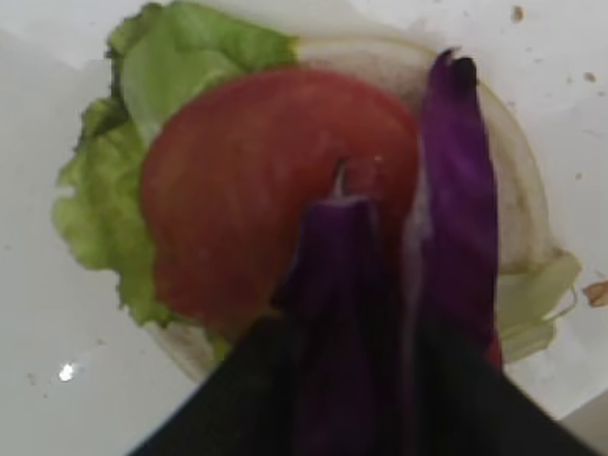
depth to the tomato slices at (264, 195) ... 14 centimetres.
